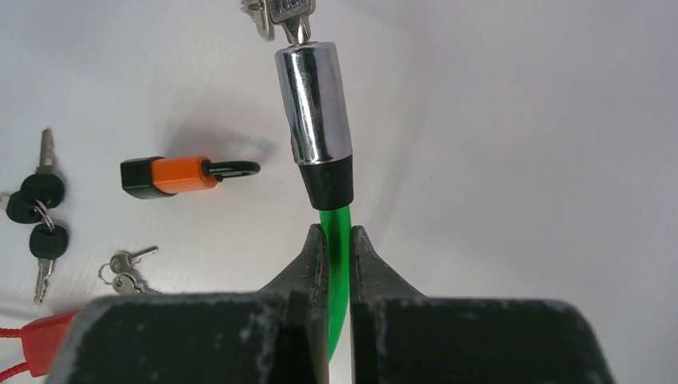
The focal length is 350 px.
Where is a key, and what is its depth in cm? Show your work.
Location: (48, 240)
Endpoints: (42, 301), (50, 227)
Size in pixels = sqrt((50 - 42)^2 + (301 - 227)^2) = 74 px
True size ≈ 5.1 cm
Distance from the camera = focal length * true size / size in pixels = 350 * 5.1 / 74 = 24.1 cm
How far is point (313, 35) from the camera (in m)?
0.23
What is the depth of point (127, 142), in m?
0.23
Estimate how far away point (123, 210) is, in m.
0.23
